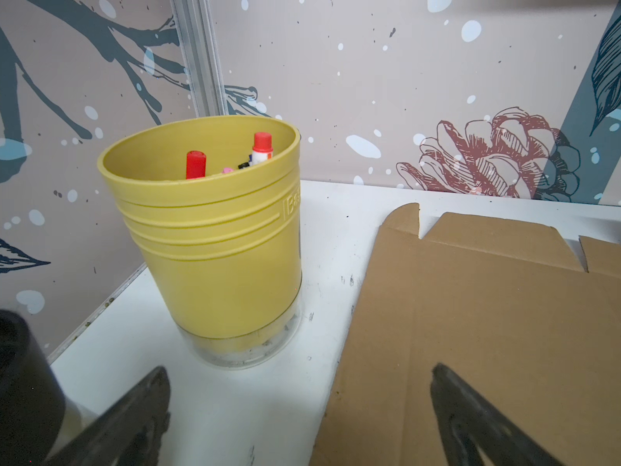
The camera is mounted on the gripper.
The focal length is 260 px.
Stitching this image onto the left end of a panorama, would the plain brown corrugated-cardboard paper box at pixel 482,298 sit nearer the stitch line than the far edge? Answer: yes
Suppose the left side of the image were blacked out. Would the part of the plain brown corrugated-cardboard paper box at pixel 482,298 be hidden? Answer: no
